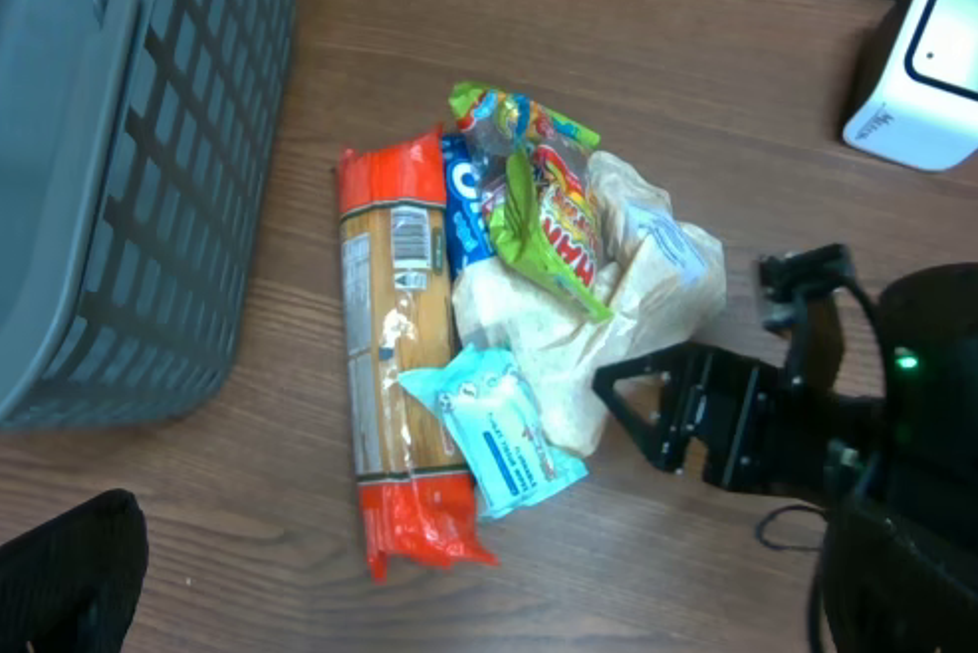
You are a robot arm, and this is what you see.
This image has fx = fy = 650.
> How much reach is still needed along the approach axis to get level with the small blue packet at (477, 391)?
10.1 inches
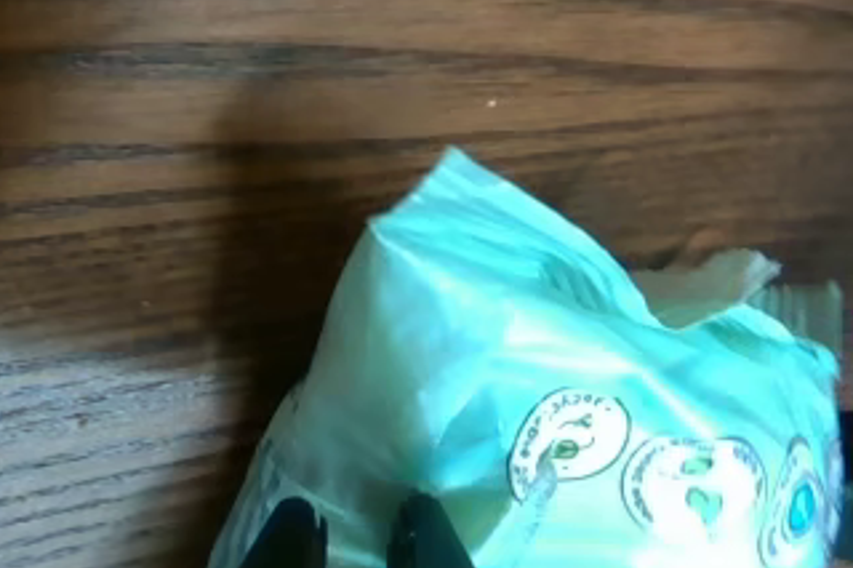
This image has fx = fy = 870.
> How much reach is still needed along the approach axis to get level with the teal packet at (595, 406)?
0.2 inches
